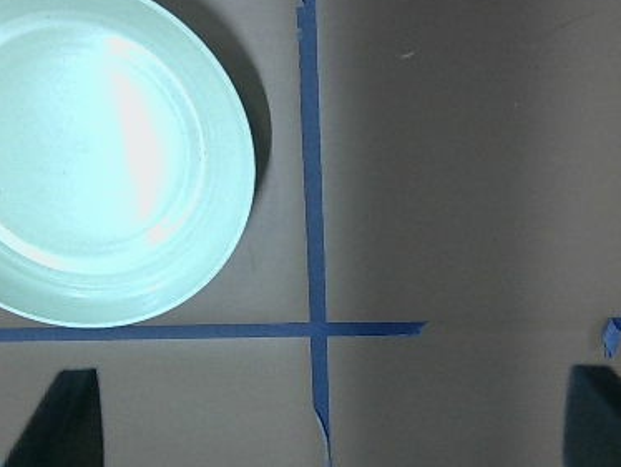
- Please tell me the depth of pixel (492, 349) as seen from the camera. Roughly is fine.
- 47 cm
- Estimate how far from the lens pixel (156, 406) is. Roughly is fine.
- 49 cm
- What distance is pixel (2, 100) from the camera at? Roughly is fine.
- 40 cm
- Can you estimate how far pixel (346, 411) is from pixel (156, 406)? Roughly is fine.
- 12 cm
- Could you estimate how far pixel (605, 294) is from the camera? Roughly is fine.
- 45 cm
